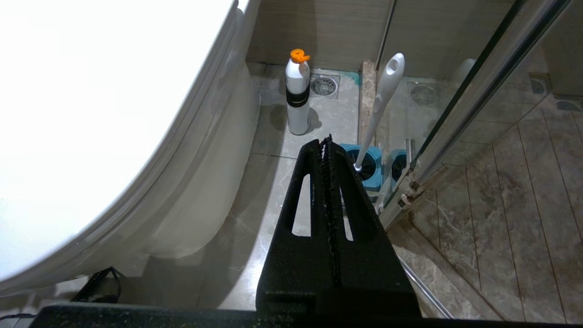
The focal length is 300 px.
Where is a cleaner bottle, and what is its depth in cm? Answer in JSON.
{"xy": [296, 69], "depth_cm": 64.9}
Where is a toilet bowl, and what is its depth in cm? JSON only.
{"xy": [130, 104], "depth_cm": 34.6}
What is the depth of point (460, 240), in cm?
62.2
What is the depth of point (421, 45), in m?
0.787
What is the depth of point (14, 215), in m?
0.287
